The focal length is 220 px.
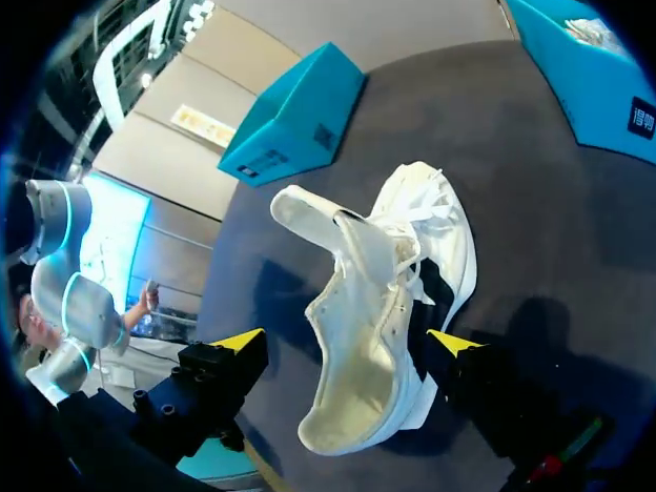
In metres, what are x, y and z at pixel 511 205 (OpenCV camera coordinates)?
(0.187, -0.044, 0.168)

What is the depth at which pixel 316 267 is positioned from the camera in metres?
0.342

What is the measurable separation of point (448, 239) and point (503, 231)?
0.238ft

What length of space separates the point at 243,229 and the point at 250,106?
2.100 meters

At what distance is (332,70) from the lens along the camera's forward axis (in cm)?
36.8

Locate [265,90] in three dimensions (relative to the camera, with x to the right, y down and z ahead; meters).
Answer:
(-0.213, -0.501, 0.570)

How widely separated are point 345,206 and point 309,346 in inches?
8.62

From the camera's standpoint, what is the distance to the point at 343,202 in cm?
34.7

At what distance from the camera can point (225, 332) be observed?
52.7 centimetres

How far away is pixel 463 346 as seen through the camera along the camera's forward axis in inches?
2.95

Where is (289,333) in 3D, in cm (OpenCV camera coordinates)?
(-6.5, 14.4, 34.3)

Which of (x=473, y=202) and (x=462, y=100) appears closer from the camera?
(x=473, y=202)

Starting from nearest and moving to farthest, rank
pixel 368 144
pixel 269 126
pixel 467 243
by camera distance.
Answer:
pixel 467 243 < pixel 269 126 < pixel 368 144

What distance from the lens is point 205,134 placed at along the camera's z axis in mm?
1694

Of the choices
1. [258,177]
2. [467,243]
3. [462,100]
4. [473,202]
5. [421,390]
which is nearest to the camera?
[421,390]

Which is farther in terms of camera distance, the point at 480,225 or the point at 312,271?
the point at 312,271

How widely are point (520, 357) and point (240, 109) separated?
2.614 meters

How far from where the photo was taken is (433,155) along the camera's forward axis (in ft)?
0.832

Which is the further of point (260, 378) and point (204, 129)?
point (204, 129)

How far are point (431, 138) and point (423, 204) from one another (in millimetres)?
168

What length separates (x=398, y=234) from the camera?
0.154m

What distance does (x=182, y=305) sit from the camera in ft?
5.511

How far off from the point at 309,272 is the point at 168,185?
1788 millimetres
